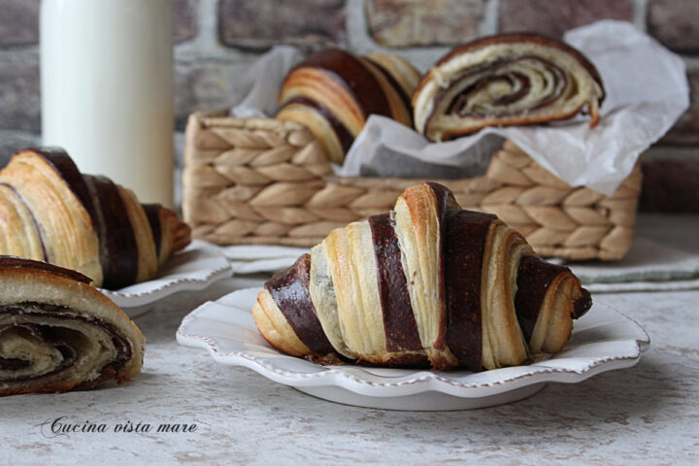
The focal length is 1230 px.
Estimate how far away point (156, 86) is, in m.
0.711
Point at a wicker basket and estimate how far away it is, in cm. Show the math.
Position in the image: (318, 201)
Endpoints: (186, 174), (633, 216)
Span in pixels = sqrt((633 - 186)^2 + (216 - 174)^2) = 449 px
Actual span: about 24.8 cm
Distance from the camera = focal length * actual span / span in pixels = 1230 * 24.8 / 449 = 67.9 cm
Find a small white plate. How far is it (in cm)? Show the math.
Position in the image: (410, 385)
Endpoints: (177, 339), (635, 362)
Span in pixels = sqrt((635 - 177)^2 + (362 - 339)^2) = 459 px
Actual span: about 17.4 cm
Distance from the camera = focal length * actual span / span in pixels = 1230 * 17.4 / 459 = 46.6 cm
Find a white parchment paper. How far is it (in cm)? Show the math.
Position in the image: (550, 145)
Endpoints: (236, 114), (686, 106)
Span in pixels = sqrt((686 - 236)^2 + (114 - 106)^2) = 450 px
Actual span: about 25.0 cm
Distance from the camera = focal length * actual span / span in pixels = 1230 * 25.0 / 450 = 68.3 cm
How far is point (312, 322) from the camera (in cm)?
48.2
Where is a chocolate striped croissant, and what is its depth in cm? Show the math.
Position in the image: (421, 291)
Endpoints: (258, 297), (584, 291)
Span in pixels = sqrt((584 - 258)^2 + (297 - 291)^2) = 326 px
Actual span: about 12.6 cm
Distance from the camera = focal length * actual span / span in pixels = 1230 * 12.6 / 326 = 47.5 cm
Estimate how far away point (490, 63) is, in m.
0.661
